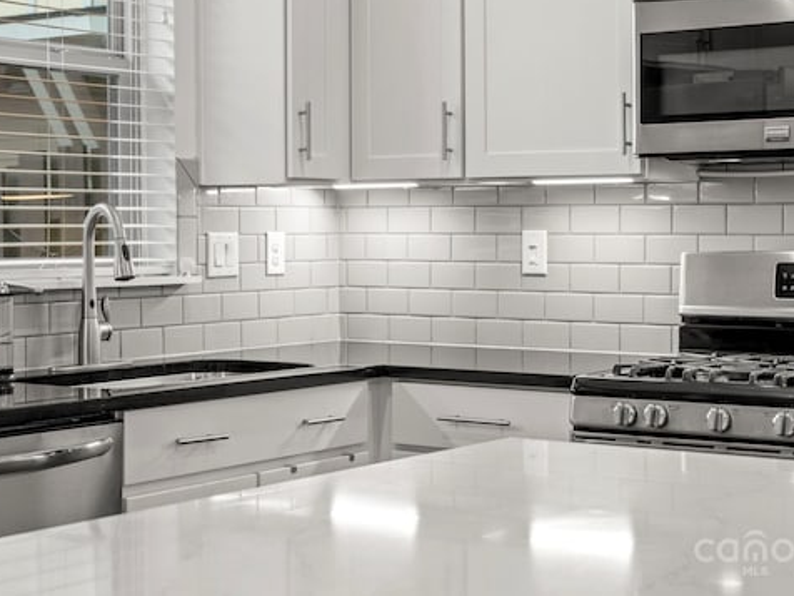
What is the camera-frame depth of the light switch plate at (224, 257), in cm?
418.8
